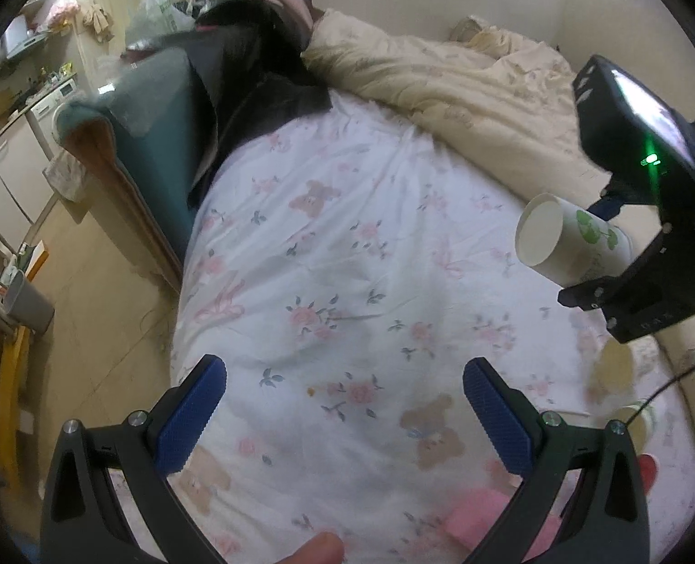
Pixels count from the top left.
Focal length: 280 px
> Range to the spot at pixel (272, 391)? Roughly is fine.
Looks like 21 cm.
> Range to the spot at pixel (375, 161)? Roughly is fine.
Looks like 39 cm.
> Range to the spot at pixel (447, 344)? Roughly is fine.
Looks like 25 cm.
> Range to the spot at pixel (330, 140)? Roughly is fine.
Looks like 42 cm.
